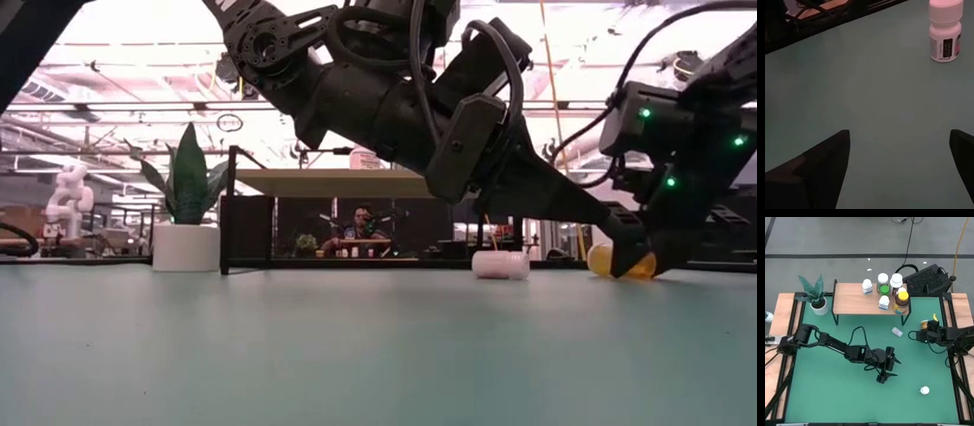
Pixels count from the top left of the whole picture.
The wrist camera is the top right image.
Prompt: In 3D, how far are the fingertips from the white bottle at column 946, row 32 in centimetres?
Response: approx. 14.0 centimetres

